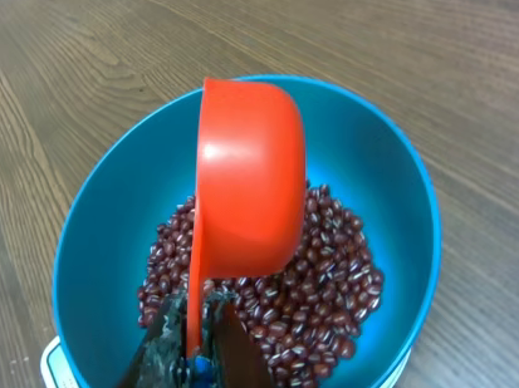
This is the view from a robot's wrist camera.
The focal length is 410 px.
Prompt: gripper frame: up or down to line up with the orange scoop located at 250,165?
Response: up

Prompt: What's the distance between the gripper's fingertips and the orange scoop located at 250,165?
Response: 0.038 m

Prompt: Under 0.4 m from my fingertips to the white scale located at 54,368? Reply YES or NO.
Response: YES

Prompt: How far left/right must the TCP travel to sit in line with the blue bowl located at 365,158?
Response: 0.076 m to the right

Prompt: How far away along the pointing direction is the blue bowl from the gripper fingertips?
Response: 0.110 m

